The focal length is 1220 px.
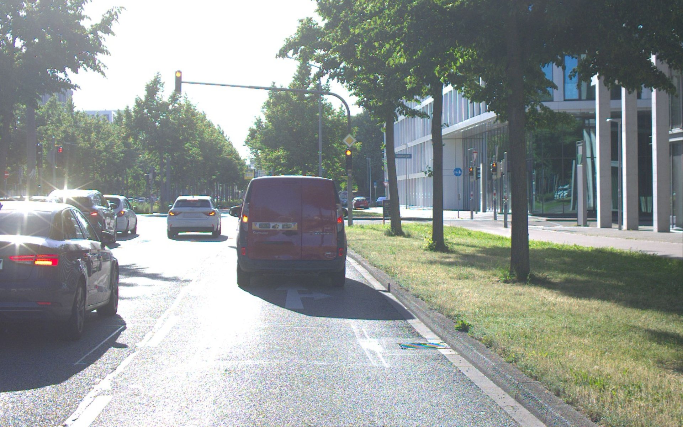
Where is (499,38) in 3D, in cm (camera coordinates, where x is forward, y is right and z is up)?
(1855, 244, 258)

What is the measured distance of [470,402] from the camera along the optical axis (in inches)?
341

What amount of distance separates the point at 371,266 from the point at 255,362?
12.8 m

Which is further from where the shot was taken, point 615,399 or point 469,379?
point 469,379

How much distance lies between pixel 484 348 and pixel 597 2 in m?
8.14

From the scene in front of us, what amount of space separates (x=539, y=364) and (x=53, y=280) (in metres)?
4.61

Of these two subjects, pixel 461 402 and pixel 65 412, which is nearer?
pixel 65 412

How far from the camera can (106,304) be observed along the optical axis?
13.9 m

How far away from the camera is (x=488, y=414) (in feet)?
27.1

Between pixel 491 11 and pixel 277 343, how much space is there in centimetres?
916

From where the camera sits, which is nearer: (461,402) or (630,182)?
(461,402)

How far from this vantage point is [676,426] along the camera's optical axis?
22.6ft

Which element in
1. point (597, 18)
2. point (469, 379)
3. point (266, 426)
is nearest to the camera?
point (266, 426)

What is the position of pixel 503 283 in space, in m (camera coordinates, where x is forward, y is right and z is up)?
(17.71, 2.38, -1.07)

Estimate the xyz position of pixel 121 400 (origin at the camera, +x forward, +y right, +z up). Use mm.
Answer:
(8486, -1516, -1323)

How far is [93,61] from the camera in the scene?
134ft

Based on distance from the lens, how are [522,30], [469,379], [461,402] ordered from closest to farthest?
[461,402], [469,379], [522,30]

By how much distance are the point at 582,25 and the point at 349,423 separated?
12.4 m

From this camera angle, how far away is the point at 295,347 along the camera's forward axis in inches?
452

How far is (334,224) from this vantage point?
61.8 ft

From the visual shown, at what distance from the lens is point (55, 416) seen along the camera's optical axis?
7.96m

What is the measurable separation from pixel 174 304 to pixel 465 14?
6.75m

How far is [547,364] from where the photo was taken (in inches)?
368
